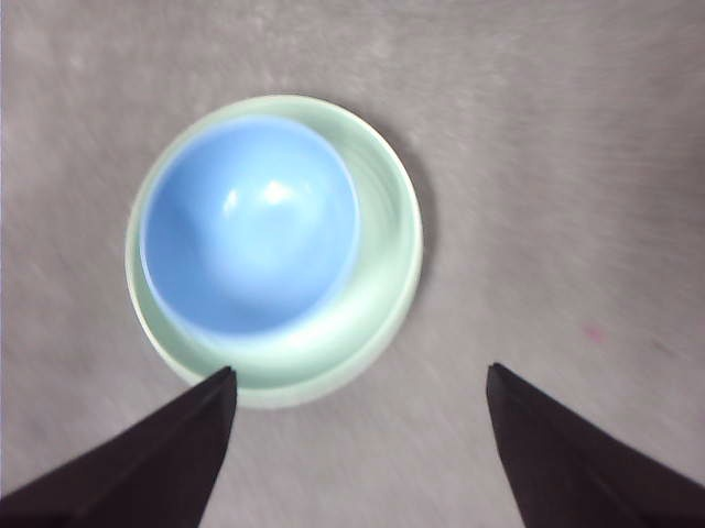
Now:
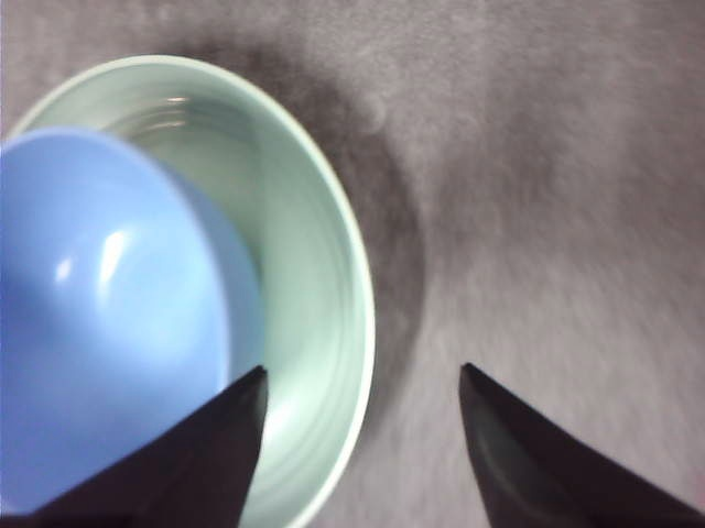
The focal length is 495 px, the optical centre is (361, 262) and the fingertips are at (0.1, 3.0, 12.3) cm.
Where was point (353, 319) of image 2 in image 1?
[397, 249]
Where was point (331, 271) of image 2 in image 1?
[384, 219]
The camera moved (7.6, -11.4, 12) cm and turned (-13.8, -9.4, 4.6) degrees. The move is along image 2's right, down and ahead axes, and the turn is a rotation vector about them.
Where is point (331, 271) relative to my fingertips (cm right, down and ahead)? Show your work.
Same point in image 1: (384, 219)
Lens distortion: small
Corrected for the turn = (384, 219) rotated by (13.8, 9.4, -4.6) degrees = (462, 86)
Parallax in y = 86 − 271 = -185 px
Pixels from centre = 86 − 262 = -176 px
Depth = (focal length × move down − pixels from centre × move ahead) / parallax = (495 × (-11.4) − (-176) × 12) / (-185) = (-5643 − (-2112)) / (-185) = -3531 / (-185) = 19.1 cm
Right of the camera = (x − centre x) × depth / focal length = (331 − 361) × 19.1 / 495 = -1.2 cm
Down from the camera = (y − centre y) × depth / focal length = (271 − 262) × 19.1 / 495 = 0.3 cm
Offset = (right, down, depth) − fingertips = (-1.2, 0.3, 19.1) − (0.1, 3.0, 12.3) = (-1.3, -2.7, 6.8) cm
Is that point where the fingertips would close? no
